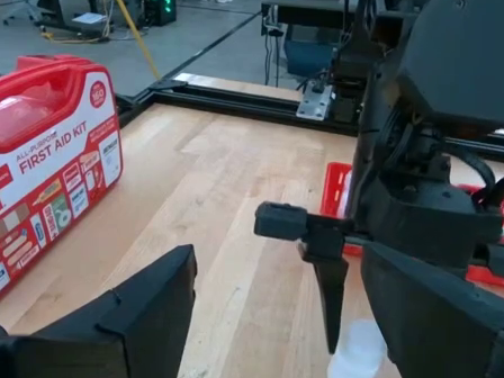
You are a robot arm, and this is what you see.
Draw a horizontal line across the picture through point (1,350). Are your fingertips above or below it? above
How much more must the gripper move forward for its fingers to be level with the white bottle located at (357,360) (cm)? 11 cm
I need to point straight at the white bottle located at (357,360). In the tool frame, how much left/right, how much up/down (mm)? right: 71 mm, down: 151 mm
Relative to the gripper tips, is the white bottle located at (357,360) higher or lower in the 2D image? lower
